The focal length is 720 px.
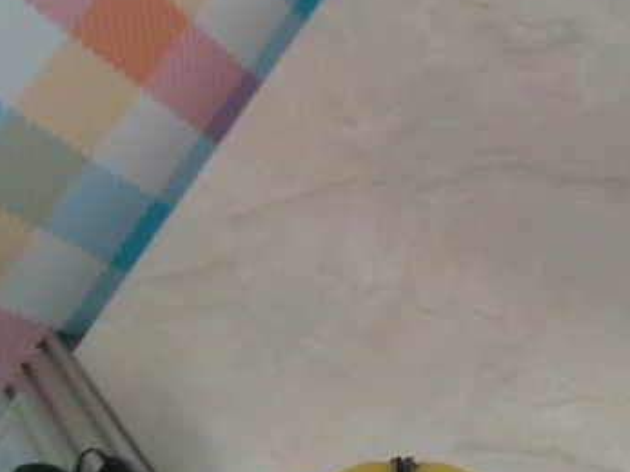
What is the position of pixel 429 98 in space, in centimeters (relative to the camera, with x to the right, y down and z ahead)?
(9.5, -11.4, 58.6)

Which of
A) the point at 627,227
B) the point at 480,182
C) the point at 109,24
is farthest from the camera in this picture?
the point at 109,24

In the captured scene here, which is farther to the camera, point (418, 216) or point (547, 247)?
point (418, 216)

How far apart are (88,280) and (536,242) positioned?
510mm

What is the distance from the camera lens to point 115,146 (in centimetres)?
75.3

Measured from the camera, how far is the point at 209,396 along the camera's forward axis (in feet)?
1.936

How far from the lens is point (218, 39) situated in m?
0.773

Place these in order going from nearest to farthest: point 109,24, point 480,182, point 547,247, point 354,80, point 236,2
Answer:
point 547,247
point 480,182
point 354,80
point 109,24
point 236,2

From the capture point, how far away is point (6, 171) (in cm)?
69.9

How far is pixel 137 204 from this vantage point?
790mm

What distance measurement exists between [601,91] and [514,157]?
7.5cm

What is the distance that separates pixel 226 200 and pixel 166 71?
161 millimetres

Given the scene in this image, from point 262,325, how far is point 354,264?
0.096 meters

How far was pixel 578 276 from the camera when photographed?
432 mm

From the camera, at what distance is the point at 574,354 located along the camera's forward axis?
0.412 metres

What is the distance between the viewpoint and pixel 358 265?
552mm

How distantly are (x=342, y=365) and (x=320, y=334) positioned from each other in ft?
0.117

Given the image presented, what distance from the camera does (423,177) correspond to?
552mm

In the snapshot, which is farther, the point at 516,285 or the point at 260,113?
the point at 260,113

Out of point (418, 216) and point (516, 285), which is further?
point (418, 216)

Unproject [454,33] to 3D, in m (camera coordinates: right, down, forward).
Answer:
(0.120, -0.174, 0.602)

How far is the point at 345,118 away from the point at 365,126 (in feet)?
0.090

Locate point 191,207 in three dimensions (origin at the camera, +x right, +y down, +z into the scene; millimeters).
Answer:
(-121, -28, 726)
